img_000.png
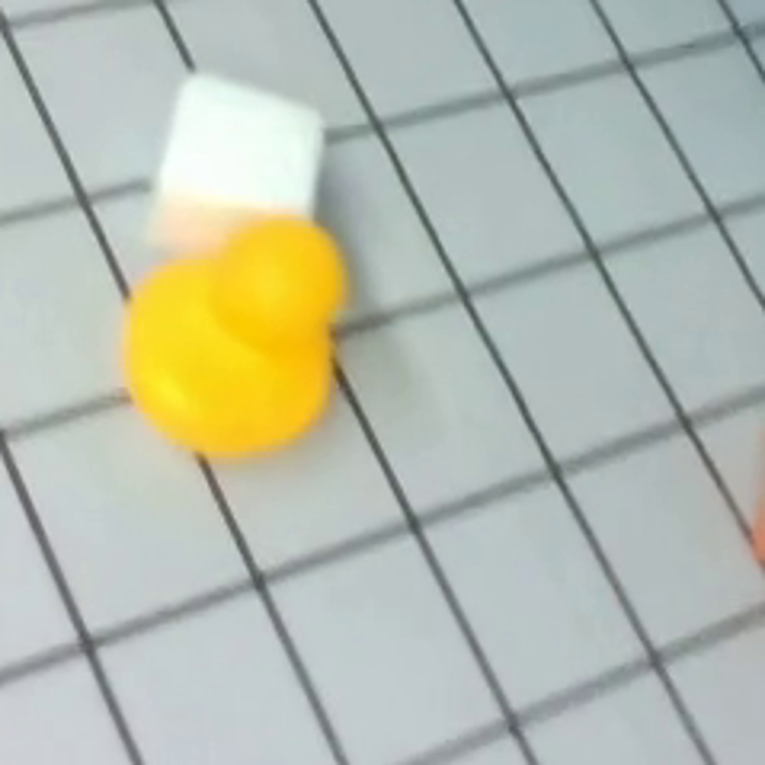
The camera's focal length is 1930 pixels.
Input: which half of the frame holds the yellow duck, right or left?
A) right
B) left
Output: B)
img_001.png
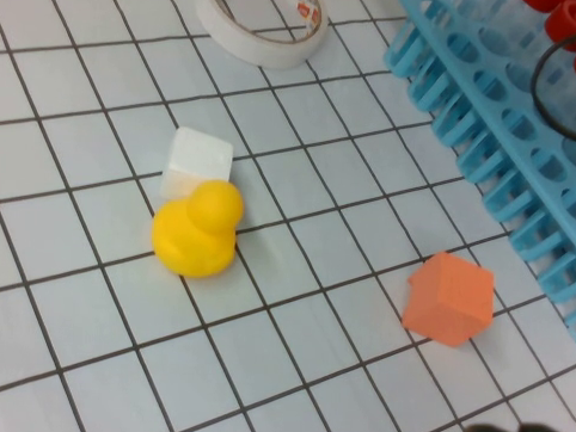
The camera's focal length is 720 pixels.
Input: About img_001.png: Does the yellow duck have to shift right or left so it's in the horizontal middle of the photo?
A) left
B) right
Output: B)
